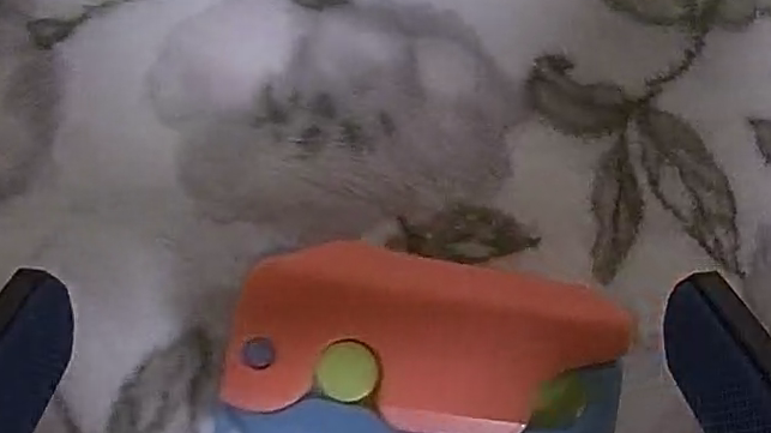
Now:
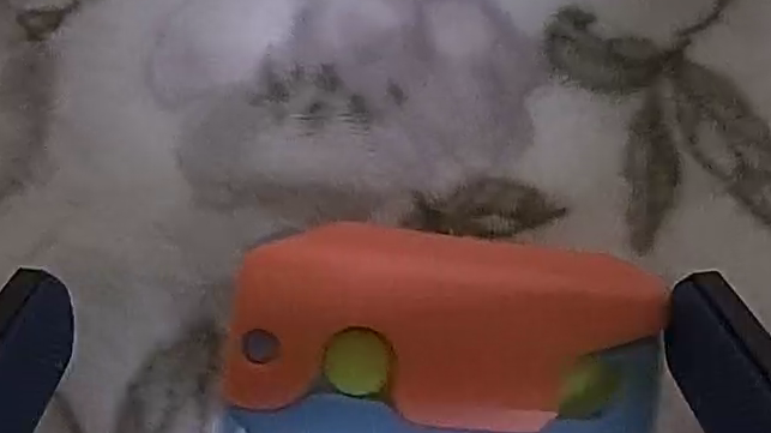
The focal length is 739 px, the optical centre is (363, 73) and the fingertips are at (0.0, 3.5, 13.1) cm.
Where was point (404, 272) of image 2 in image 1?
[397, 289]
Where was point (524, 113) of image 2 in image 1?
[503, 148]
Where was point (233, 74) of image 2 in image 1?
[234, 96]
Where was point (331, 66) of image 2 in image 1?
[327, 94]
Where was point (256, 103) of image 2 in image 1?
[256, 125]
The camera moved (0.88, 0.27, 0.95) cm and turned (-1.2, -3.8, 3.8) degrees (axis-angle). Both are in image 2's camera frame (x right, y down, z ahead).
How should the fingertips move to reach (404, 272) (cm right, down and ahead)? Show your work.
Match in image 1: (397, 289)
Lens distortion: small
With the camera's turn undone = (397, 289) rotated by (1.2, 3.8, -3.8) degrees = (460, 269)
Shift in x = 460 - 404 = 56 px
Pixels from centre = 460 - 363 = 97 px
Depth = (focal length · move right - pixels from centre · move ahead) / shift = (739 · 0.88 - 97 · 0.95) / 56 = (650.32 - 92.15) / 56 = 558.17 / 56 = 10.0 cm
Right of the camera = (x - centre x) · depth / focal length = (404 - 363) · 10.0 / 739 = 0.6 cm
Down from the camera = (y - centre y) · depth / focal length = (272 - 73) · 10.0 / 739 = 2.7 cm
From the fingertips = (right, down, depth) - fingertips = (0.6, 2.7, 10.0) - (0.0, 3.5, 13.1) = (0.6, -0.8, -3.1) cm
Would the fingertips close on that exact spot? maybe
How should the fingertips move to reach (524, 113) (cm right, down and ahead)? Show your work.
Match in image 1: (503, 148)
Lens distortion: small
With the camera's turn undone = (503, 148) rotated by (1.2, 3.8, -3.8) degrees = (558, 122)
Shift in x = 558 - 524 = 34 px
Pixels from centre = 558 - 363 = 195 px
Depth = (focal length · move right - pixels from centre · move ahead) / shift = (739 · 0.88 - 195 · 0.95) / 34 = (650.32 - 185.25) / 34 = 465.07 / 34 = 13.7 cm
Right of the camera = (x - centre x) · depth / focal length = (524 - 363) · 13.7 / 739 = 3.0 cm
Down from the camera = (y - centre y) · depth / focal length = (113 - 73) · 13.7 / 739 = 0.7 cm
From the fingertips = (right, down, depth) - fingertips = (3.0, 0.7, 13.7) - (0.0, 3.5, 13.1) = (3.0, -2.8, 0.6) cm
Would the fingertips close on that exact spot? no
